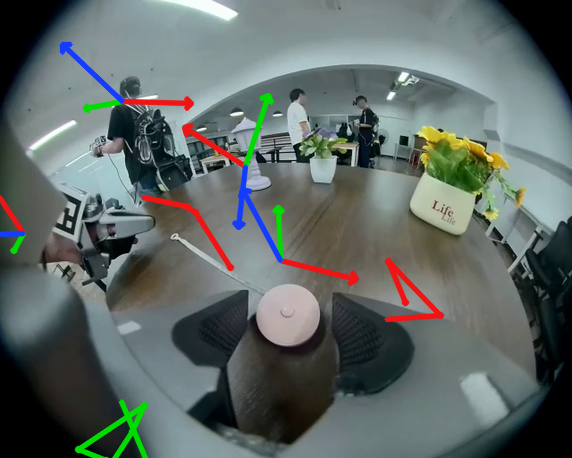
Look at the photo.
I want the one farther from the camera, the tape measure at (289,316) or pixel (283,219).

pixel (283,219)

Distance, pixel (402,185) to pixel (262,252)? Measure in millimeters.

457

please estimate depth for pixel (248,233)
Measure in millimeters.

210

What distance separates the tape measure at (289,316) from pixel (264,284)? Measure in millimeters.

53

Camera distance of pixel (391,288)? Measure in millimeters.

111

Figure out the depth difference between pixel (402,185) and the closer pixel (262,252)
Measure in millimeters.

165

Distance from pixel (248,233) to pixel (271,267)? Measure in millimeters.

81

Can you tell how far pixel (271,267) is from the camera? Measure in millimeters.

153

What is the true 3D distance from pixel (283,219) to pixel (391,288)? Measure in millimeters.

183

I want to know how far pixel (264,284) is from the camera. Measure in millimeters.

133

